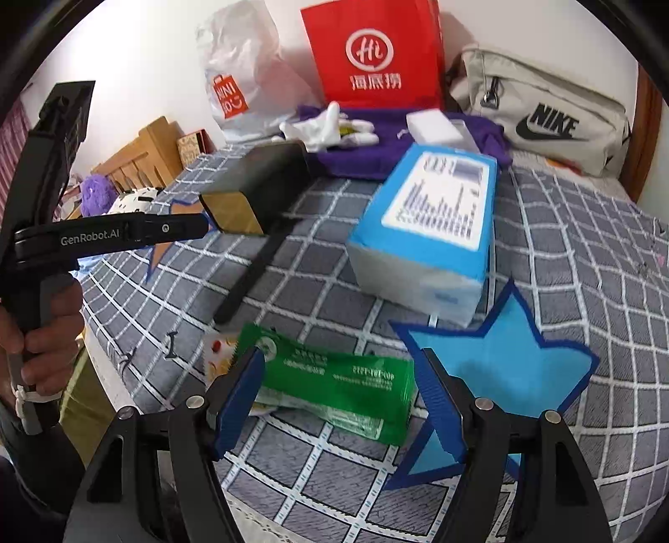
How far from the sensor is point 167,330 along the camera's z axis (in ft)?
0.69

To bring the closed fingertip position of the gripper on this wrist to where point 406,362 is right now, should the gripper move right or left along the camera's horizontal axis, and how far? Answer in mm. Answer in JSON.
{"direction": "right", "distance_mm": 40}

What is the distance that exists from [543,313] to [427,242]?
0.382 feet

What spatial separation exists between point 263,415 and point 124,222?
0.14m

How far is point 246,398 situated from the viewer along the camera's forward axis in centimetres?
8.5

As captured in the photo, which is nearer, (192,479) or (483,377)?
(192,479)

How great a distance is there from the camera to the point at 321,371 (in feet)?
0.51

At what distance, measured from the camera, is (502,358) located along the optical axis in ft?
0.47

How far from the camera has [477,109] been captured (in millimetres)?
308

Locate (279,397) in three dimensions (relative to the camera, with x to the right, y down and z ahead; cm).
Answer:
(-3.9, 7.2, 15.1)

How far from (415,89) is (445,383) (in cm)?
45.5

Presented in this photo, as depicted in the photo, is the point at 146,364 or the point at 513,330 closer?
the point at 513,330

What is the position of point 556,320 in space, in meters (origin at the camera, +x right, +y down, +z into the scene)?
(0.164, 0.027, 0.142)

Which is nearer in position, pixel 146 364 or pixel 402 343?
pixel 402 343

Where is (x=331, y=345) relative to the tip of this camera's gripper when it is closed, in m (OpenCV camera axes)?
(-0.007, 0.005, 0.045)

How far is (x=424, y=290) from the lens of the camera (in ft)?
0.51

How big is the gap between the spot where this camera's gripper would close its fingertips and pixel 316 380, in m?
0.04

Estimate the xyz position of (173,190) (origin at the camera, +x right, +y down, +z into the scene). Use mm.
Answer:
(-336, -190, 415)

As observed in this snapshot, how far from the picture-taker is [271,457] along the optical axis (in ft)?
0.44

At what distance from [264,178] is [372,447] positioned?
0.25 m

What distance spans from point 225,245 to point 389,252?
200mm

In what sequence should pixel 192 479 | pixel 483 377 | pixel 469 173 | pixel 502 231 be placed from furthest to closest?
pixel 502 231
pixel 469 173
pixel 483 377
pixel 192 479

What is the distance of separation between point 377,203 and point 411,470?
175mm

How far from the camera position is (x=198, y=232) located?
0.16 meters

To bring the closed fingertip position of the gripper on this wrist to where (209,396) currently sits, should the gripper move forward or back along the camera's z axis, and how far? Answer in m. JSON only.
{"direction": "back", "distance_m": 0.056}

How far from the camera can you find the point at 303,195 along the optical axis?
0.973 feet

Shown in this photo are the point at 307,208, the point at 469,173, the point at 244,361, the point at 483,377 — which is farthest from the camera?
the point at 307,208
